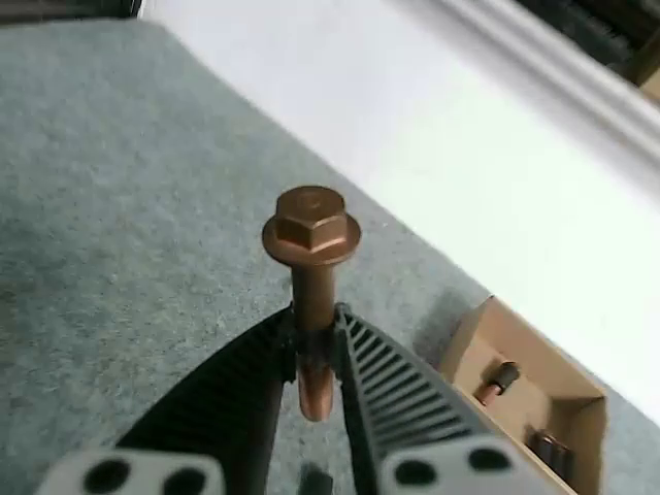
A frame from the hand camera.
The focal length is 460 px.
Query: From the camera, how far is the copper bolt at (x=309, y=264)?
a: 20 centimeters b: 10 centimeters
Result: b
Query: Depth to pixel (x=589, y=205), please.
a: 49 centimeters b: 91 centimeters
Result: a
Query: If I'm looking through this camera, how far away is pixel (x=645, y=235)?
a: 169 centimeters b: 48 centimeters c: 90 centimeters
Result: b
Query: Which one is closer to the lens, pixel (x=591, y=305) or pixel (x=288, y=333), in this image?
a: pixel (x=288, y=333) b: pixel (x=591, y=305)
Result: a
